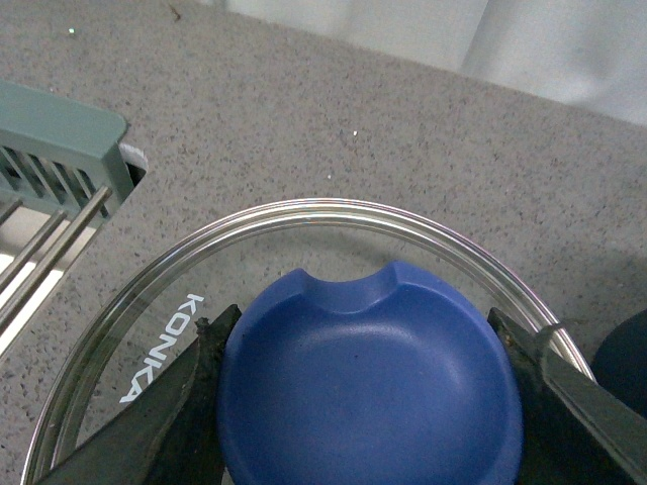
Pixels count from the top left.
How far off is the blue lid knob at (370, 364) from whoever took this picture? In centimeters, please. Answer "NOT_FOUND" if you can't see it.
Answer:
Roughly 8.7 centimeters
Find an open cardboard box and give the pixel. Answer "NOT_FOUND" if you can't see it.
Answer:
NOT_FOUND
